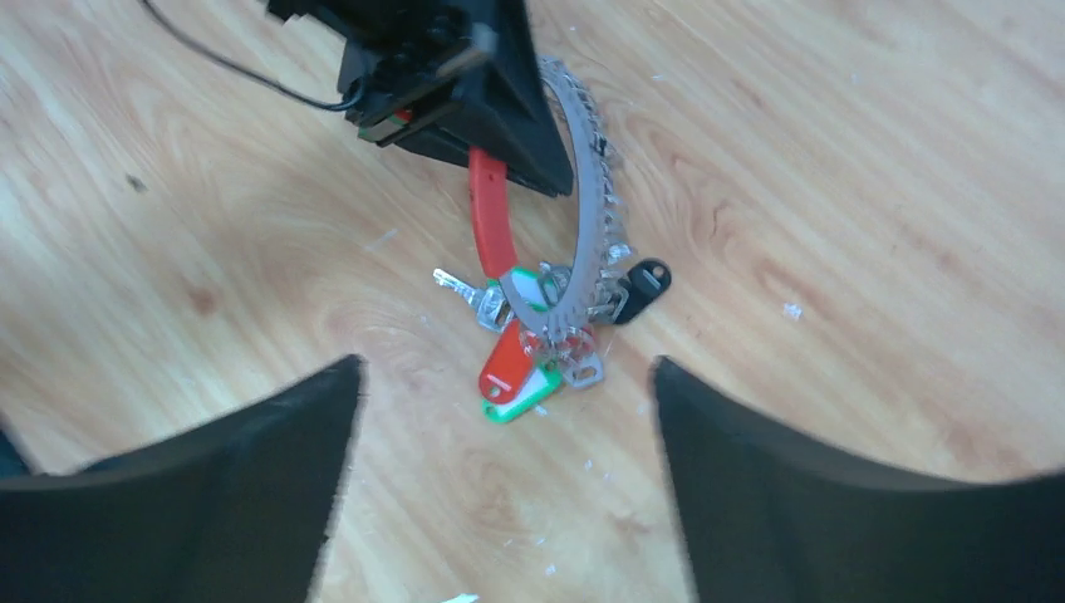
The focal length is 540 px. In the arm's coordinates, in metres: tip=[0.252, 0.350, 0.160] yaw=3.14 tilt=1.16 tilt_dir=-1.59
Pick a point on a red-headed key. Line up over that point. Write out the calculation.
Red-headed key: at (508, 367)
Spot straight below the gripper: (507, 412)
Error right in the picture ≈ 0.000 m
Error up in the picture ≈ 0.020 m
Picture right, in the arm's axes = (cos(yaw), sin(yaw)) = (cos(3.14), sin(3.14)) = (-1.000, 0.002)
Picture up, in the arm's axes = (-sin(yaw), cos(yaw)) = (-0.002, -1.000)
Move = error right × picture right + error up × picture up = 0.000 × (-1.000, 0.002) + 0.020 × (-0.002, -1.000) = (0.000, -0.020) m
Goal = tip + move = (0.252, 0.350) + (0.000, -0.020) = (0.252, 0.330) m
Length of the move = √(0.000² + (-0.020)²) = 0.02000 m
Already lined up (within 0.02 m)? 0.02000 ≥ 0.02, so no
